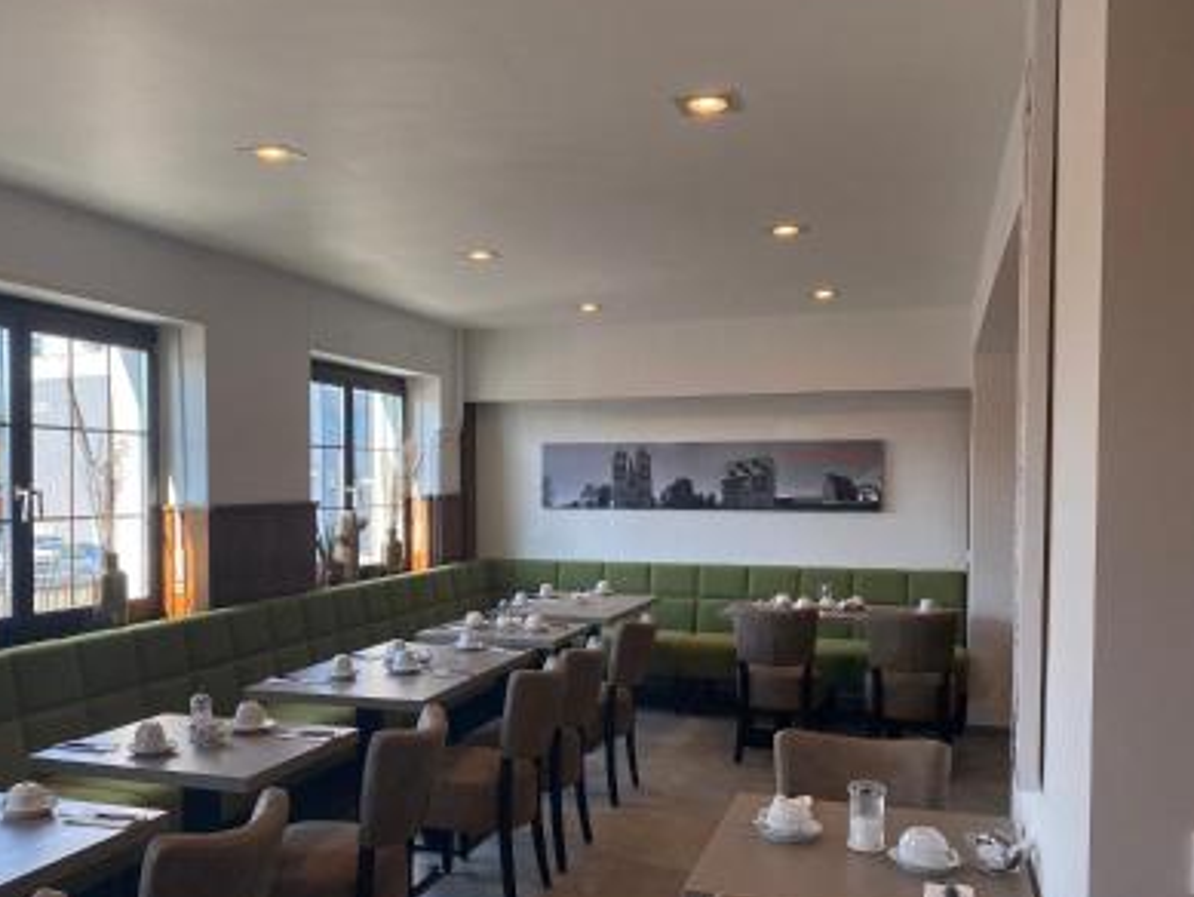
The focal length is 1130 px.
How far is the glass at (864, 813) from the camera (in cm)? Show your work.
Endpoints: (866, 779), (865, 854)
Actual span ≈ 16.6 cm
Span in the image = √((866 − 865)² + (854 − 779)²) = 75 px
Depth = focal length × actual span / span in the image = 1130 × 16.6 / 75 = 250.1 cm
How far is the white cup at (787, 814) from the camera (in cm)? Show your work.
Endpoints: (762, 819), (818, 821)
Actual span ≈ 12.9 cm
Span in the image = √((818 − 762)² + (821 − 819)²) = 56 px
Depth = focal length × actual span / span in the image = 1130 × 12.9 / 56 = 260.3 cm
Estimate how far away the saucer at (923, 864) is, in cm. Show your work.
Endpoints: (889, 858), (961, 862)
Actual span ≈ 14.9 cm
Span in the image = √((961 − 889)² + (862 − 858)²) = 72 px
Depth = focal length × actual span / span in the image = 1130 × 14.9 / 72 = 233.8 cm
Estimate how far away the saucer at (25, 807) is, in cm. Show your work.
Endpoints: (1, 810), (54, 808)
Actual span ≈ 12.6 cm
Span in the image = √((54 − 1)² + (810 − 808)²) = 53 px
Depth = focal length × actual span / span in the image = 1130 × 12.6 / 53 = 268.6 cm
